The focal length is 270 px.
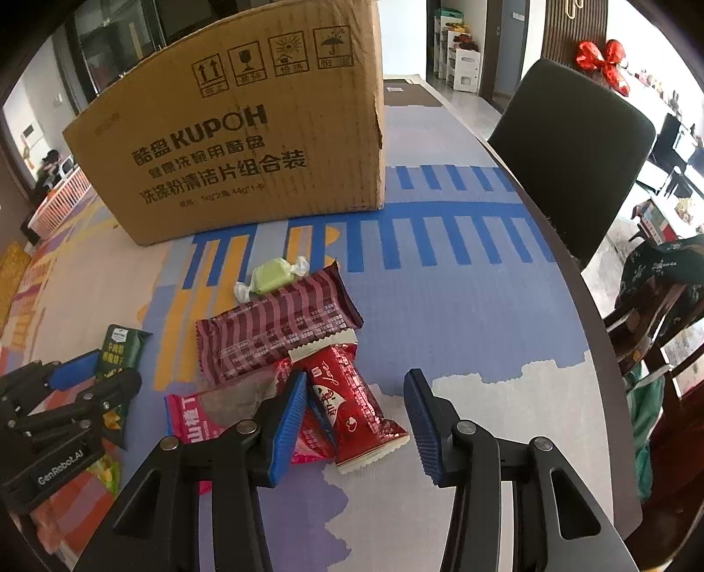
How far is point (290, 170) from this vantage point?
0.152 metres

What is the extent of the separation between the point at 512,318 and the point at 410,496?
112 mm

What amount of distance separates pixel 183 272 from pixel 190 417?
12.2 centimetres

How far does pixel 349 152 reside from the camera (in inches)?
5.60

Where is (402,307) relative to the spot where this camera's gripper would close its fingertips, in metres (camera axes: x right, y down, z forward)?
(0.025, -0.034, 0.022)

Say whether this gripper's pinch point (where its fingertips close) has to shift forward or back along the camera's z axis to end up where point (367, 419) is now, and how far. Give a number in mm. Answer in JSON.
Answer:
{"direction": "back", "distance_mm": 31}

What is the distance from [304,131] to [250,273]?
9.8 cm

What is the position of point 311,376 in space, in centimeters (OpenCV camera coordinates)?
(-1.9, 3.1, 11.0)

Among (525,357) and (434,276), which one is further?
(434,276)

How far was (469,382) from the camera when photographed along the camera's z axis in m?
0.126

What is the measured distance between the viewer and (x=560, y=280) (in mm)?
151

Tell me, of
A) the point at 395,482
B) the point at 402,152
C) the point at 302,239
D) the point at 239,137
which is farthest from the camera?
the point at 402,152

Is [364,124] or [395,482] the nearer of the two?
[395,482]

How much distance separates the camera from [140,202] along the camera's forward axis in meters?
0.153

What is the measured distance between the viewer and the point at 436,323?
0.144 metres

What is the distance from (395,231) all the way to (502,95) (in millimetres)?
3530

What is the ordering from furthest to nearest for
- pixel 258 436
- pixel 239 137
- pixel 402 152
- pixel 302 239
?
pixel 402 152
pixel 302 239
pixel 239 137
pixel 258 436

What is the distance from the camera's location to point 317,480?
108 millimetres

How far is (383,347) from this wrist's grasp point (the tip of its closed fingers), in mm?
22

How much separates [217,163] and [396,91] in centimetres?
38.8

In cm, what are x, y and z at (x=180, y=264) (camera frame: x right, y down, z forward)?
(-14.2, -3.1, 18.5)

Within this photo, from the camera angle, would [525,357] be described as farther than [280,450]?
Yes

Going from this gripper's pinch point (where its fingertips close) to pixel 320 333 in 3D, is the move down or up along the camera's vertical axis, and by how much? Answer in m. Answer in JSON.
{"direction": "up", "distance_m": 0.021}

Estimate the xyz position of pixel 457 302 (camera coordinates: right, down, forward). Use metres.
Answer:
(0.059, 0.000, 0.150)

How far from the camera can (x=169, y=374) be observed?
0.139 m

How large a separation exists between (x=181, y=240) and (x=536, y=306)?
27.9 cm

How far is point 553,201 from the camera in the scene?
0.449 metres
